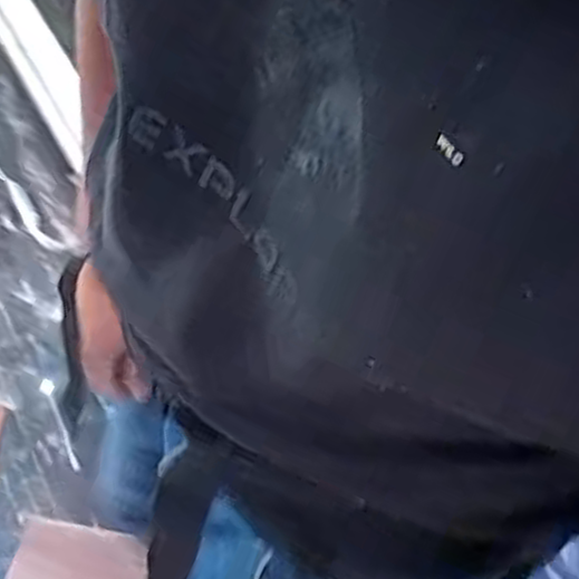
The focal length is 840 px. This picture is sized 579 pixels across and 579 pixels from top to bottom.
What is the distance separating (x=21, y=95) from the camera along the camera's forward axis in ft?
7.095

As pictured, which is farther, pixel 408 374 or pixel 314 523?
pixel 314 523

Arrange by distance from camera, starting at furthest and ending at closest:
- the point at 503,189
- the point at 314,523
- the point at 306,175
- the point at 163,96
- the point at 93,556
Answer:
1. the point at 93,556
2. the point at 314,523
3. the point at 163,96
4. the point at 306,175
5. the point at 503,189

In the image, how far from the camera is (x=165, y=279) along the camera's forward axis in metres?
0.353

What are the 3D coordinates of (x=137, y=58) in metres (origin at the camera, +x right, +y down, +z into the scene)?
(-0.054, -0.082, 0.301)

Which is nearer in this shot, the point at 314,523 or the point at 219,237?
the point at 219,237

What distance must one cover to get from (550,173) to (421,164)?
37mm

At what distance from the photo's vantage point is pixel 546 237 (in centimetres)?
21.6

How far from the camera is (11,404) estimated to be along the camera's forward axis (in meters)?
1.573

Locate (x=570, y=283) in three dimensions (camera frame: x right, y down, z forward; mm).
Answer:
(73, -1, 220)

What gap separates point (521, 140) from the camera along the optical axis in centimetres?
20.9

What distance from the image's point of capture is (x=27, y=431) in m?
1.541

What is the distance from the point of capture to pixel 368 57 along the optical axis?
233 mm

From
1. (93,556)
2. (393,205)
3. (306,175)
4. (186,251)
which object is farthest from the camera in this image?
(93,556)

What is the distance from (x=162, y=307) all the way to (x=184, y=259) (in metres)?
0.033

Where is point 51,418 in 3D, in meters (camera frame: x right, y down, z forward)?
(-0.439, 0.239, 1.554)

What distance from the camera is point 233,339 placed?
33.7 cm

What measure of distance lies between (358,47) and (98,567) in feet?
4.311

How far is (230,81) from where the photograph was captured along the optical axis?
0.927 ft

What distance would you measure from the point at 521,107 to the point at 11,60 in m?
2.298

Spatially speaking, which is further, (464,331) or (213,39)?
(213,39)

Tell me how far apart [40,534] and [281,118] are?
1308 mm

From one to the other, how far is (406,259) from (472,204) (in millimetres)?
30
